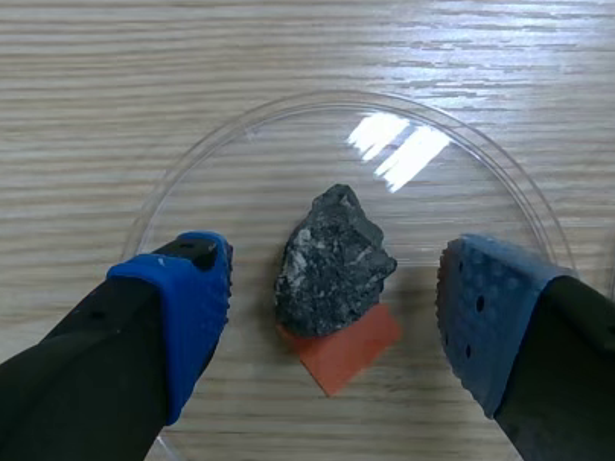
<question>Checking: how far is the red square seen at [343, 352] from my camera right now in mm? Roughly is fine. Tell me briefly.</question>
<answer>126 mm.</answer>
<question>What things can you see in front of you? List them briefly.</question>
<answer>Dark rock, red square, clear round dish, wood-grain surface, gripper fingers</answer>
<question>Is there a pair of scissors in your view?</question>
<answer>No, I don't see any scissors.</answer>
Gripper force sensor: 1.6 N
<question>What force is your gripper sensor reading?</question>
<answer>1.6 N</answer>
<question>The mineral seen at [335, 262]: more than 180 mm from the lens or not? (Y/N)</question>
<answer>N</answer>
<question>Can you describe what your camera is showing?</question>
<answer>A rough dark rock rests partly on a small red square in a clear round dish on a light wood-grain surface, with my two blue-padded gripper fingers on either side.</answer>
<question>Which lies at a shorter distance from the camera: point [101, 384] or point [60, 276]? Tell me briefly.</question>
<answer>Point [101, 384], I think.</answer>
